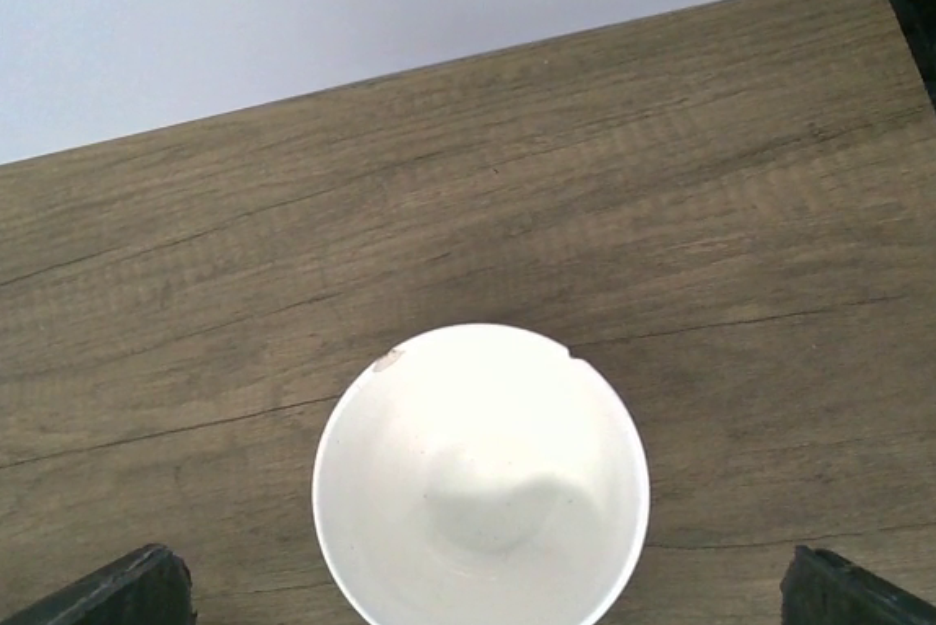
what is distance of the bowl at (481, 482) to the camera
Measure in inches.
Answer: 10.8
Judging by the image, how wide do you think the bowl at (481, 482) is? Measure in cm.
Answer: 11.7
